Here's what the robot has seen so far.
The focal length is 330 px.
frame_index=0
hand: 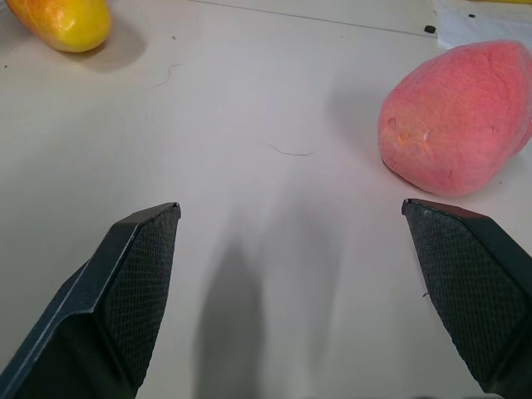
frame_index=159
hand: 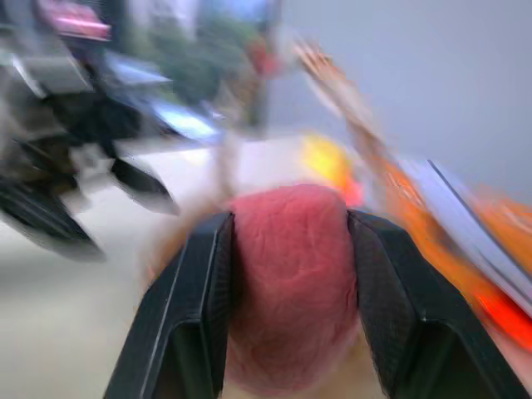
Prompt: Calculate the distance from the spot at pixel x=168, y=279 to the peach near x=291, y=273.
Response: 3.0 centimeters.

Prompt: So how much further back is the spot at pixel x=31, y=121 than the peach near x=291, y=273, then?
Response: 12.6 centimeters.

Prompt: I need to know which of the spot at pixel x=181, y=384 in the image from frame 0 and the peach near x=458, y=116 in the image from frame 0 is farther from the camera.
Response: The peach near x=458, y=116 in the image from frame 0.

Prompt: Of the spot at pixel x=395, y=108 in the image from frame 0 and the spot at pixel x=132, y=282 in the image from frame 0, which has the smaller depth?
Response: The spot at pixel x=132, y=282 in the image from frame 0.

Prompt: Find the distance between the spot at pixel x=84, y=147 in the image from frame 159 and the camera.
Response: 23.4 centimeters.

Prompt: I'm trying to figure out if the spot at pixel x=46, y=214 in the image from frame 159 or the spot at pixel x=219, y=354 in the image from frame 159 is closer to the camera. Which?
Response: The spot at pixel x=219, y=354 in the image from frame 159.

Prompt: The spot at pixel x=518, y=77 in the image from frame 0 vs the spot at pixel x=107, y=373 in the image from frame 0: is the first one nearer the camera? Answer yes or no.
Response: No.

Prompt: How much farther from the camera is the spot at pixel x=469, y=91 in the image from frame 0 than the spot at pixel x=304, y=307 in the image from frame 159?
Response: 5.5 centimeters.

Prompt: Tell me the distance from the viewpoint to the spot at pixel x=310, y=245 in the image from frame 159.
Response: 8.4 centimeters.

